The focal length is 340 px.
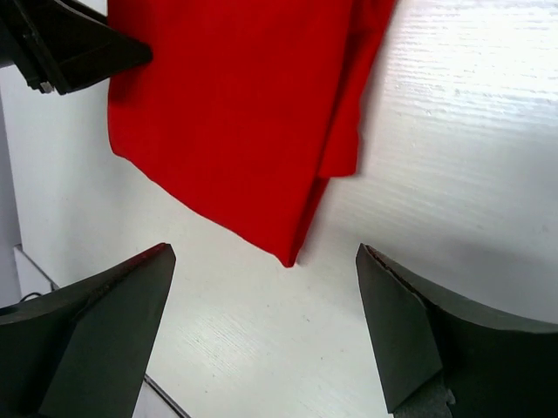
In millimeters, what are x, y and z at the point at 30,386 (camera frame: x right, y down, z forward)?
(-48, 33, 65)

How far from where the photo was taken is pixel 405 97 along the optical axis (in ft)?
0.691

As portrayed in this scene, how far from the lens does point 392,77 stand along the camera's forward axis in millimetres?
213

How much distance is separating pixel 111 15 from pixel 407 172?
11.78 inches

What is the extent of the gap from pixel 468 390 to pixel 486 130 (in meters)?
0.167

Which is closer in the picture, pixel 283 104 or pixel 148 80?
pixel 283 104

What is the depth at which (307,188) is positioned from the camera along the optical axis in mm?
241

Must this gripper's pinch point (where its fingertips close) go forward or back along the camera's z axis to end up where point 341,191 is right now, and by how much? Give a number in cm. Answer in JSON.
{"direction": "forward", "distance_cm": 10.2}

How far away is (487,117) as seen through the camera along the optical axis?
0.614 ft

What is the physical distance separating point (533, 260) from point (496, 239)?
21 mm

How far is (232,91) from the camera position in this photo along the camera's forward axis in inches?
10.31

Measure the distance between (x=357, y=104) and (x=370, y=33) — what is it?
0.042m

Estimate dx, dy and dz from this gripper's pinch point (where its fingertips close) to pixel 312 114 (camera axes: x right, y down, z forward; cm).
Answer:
(2.8, -8.2, 7.5)

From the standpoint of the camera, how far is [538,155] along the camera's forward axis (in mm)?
177

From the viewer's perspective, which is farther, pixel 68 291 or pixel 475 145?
pixel 475 145

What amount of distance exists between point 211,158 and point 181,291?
188 millimetres

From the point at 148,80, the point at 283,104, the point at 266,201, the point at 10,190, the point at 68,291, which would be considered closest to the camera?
the point at 68,291

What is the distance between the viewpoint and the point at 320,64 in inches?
8.29

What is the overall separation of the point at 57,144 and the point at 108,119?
0.800 feet

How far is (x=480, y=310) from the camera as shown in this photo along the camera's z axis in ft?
0.261

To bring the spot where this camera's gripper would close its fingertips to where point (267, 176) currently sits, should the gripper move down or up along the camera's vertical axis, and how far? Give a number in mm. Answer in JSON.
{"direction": "up", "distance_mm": 45}

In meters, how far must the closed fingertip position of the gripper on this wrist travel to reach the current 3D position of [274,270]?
0.163

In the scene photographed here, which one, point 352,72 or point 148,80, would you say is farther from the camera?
point 148,80

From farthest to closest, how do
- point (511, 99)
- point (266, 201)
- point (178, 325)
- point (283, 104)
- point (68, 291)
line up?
point (178, 325) → point (266, 201) → point (283, 104) → point (511, 99) → point (68, 291)

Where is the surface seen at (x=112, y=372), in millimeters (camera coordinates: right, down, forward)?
(-47, 45, 96)

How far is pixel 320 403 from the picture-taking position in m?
0.309

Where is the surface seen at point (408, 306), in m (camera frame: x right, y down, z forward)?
(0.035, 0.025, 0.093)
